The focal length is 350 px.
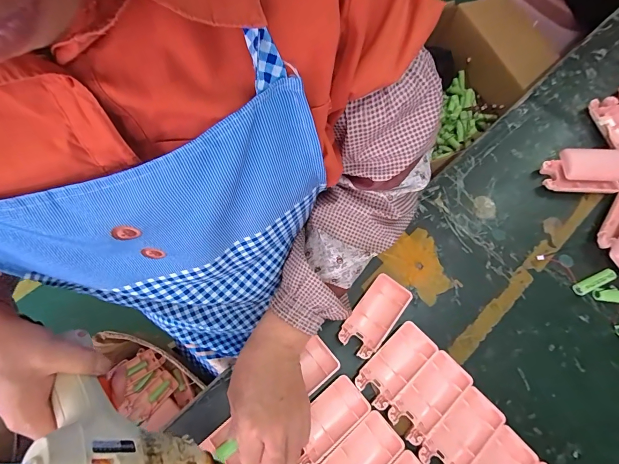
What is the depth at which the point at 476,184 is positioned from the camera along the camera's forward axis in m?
0.483

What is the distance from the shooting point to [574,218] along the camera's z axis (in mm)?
480

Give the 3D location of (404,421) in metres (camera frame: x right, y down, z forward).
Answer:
(0.099, 0.198, 0.370)

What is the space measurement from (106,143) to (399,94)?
0.632 ft

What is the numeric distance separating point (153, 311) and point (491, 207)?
1.436ft

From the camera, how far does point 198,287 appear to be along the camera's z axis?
0.965 feet

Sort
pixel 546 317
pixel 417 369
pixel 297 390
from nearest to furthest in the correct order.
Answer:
pixel 297 390
pixel 417 369
pixel 546 317

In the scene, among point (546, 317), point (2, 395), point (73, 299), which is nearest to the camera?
point (2, 395)

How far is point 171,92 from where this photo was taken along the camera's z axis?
0.169 metres

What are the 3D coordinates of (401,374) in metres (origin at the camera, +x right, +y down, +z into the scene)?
(0.099, 0.154, 0.383)

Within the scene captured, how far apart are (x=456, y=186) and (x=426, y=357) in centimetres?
23.1

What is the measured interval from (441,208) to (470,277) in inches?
3.71

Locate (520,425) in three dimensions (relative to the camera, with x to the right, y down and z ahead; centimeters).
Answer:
(22.3, 20.5, 38.1)

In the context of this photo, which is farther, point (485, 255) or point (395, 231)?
point (485, 255)

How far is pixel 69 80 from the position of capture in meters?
0.150

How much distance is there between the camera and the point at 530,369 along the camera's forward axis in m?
0.402

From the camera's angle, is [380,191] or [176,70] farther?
[380,191]

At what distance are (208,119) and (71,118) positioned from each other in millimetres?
68

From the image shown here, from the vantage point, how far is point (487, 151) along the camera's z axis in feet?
1.668

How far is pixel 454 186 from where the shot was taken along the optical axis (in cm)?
48.3

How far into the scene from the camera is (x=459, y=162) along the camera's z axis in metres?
0.495

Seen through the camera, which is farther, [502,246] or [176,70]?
[502,246]

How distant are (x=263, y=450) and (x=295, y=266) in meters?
0.161
